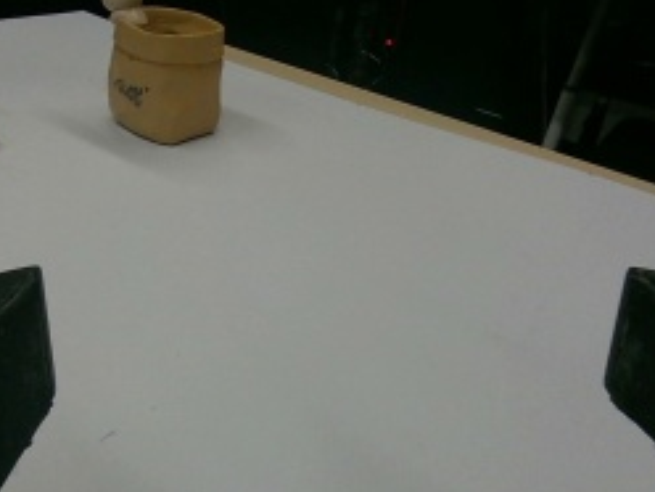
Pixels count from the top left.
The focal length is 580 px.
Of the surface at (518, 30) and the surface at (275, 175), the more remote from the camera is the surface at (518, 30).
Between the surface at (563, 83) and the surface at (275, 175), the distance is 63 inches.
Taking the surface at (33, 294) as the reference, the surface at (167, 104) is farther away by 12 inches.
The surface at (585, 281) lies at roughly 13 inches from the camera.
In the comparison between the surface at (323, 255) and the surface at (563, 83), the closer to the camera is the surface at (323, 255).
